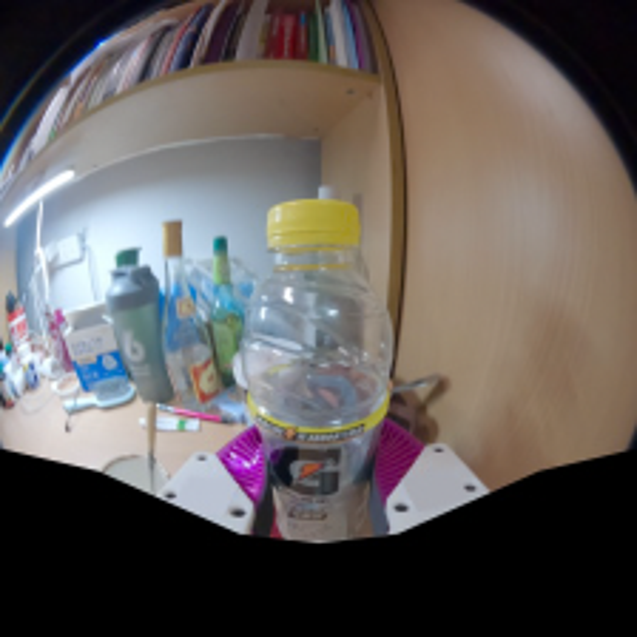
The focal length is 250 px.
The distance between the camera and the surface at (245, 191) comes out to 51.6 centimeters.
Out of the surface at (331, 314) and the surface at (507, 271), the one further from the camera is the surface at (507, 271).
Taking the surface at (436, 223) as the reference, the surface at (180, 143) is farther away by 17.3 centimeters.
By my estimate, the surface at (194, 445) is 27.0 centimeters from the camera.
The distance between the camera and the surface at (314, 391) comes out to 7.8 centimeters.
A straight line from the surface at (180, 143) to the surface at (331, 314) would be 59.2 centimeters long.
